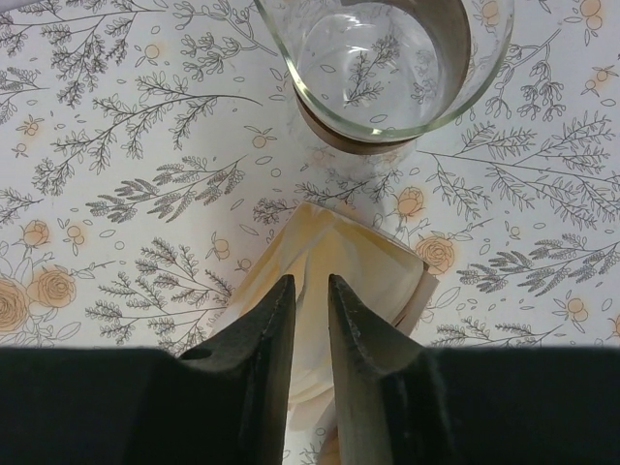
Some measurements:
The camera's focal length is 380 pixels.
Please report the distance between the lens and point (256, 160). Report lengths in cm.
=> 25 centimetres or so.
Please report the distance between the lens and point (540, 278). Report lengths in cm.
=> 26 centimetres or so.
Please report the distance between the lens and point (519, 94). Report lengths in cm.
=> 24 centimetres or so.
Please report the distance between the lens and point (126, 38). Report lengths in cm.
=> 24 centimetres or so.
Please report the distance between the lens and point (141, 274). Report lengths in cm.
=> 26 centimetres or so.
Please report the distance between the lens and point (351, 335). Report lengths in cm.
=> 9 centimetres or so.
